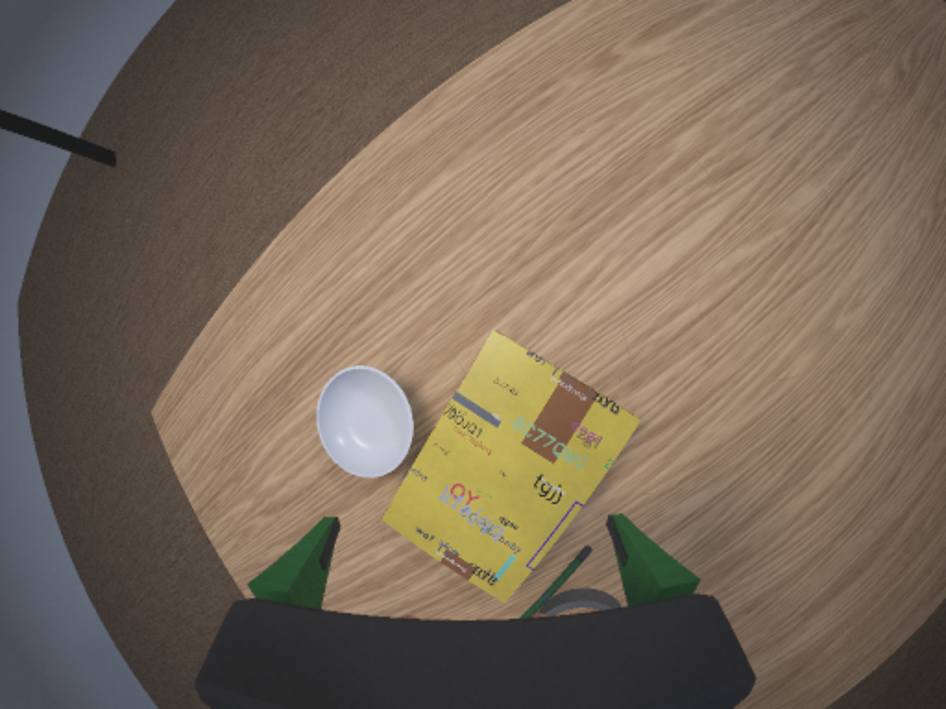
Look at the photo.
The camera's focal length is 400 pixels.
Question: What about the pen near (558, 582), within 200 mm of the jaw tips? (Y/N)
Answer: N

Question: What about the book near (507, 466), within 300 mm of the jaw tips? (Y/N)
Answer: Y

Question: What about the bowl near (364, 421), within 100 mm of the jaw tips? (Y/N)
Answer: N

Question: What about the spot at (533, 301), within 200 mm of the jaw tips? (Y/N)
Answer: N

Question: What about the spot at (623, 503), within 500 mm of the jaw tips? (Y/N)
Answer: Y

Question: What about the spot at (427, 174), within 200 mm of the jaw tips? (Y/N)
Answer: N

